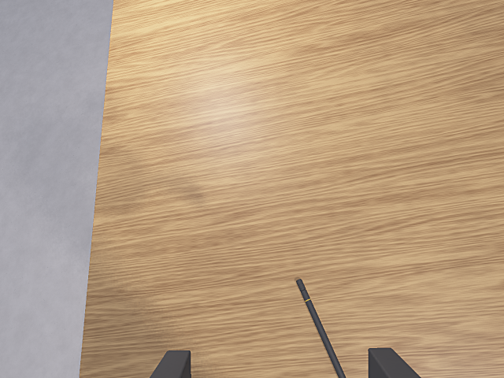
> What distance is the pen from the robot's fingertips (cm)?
28.6 cm
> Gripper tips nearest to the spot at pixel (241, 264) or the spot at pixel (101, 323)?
the spot at pixel (241, 264)
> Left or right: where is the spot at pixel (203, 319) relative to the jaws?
left
